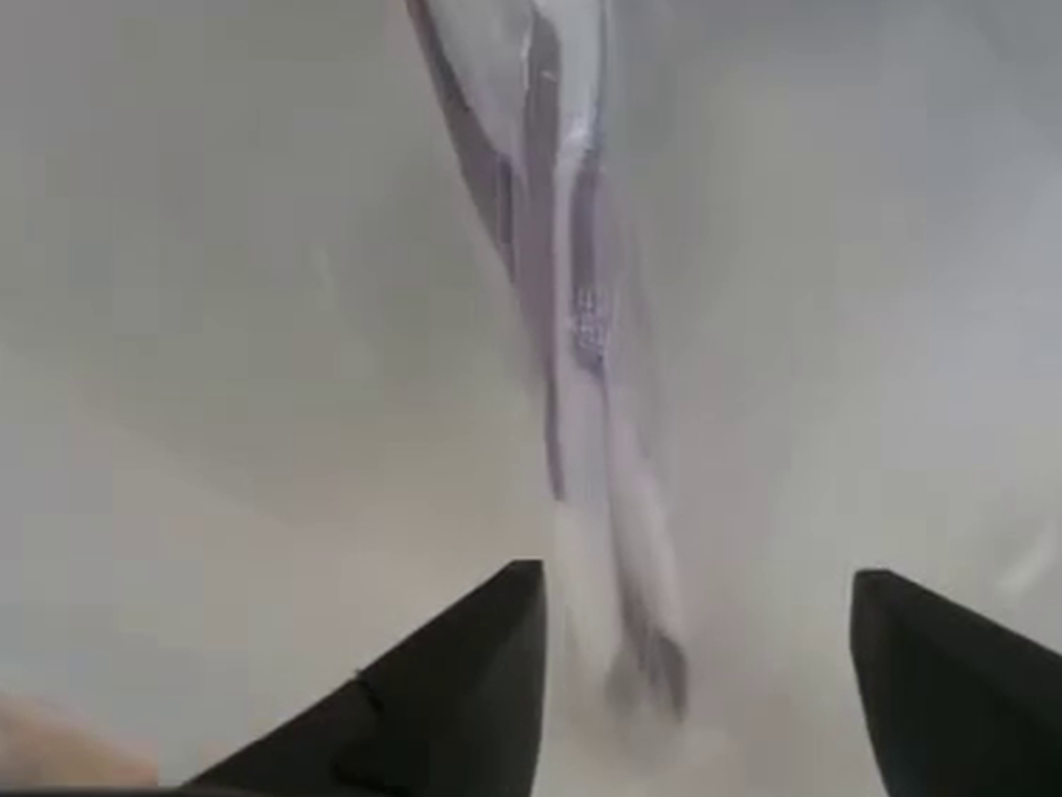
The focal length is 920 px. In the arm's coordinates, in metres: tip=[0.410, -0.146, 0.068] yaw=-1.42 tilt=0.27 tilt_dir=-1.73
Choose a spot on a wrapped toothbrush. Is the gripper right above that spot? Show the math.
Wrapped toothbrush: at (566, 295)
Spot straight below the gripper: (616, 459)
Error right in the picture ~ -0.007 m
Error up in the picture ~ 0.027 m
Picture right, in the arm's axes = (cos(yaw), sin(yaw)) = (cos(-1.42), sin(-1.42)) = (0.150, -0.989)
Picture up, in the arm's axes = (-sin(yaw), cos(yaw)) = (0.989, 0.150)
Move = error right * picture right + error up * picture up = -0.007 * (0.150, -0.989) + 0.027 * (0.989, 0.150) = (0.026, 0.011) m
New position = tip + move = (0.410, -0.146) + (0.026, 0.011) = (0.436, -0.135) m
Length of the move = sqrt(0.026**2 + 0.011**2) = 0.028 m
Lined up (within 0.02 m)? 0.028 >= 0.02, so no
